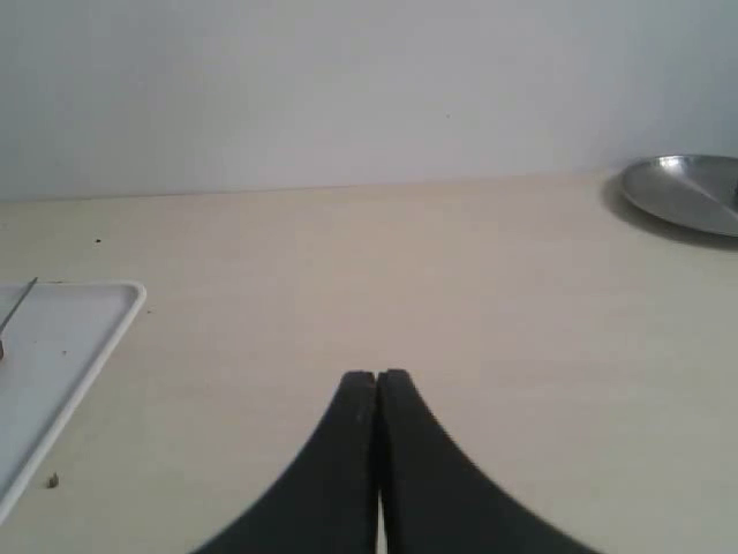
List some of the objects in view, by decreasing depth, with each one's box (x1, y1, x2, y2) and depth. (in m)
- round metal pan: [620, 155, 738, 237], 0.618 m
- white tray: [0, 283, 145, 524], 0.437 m

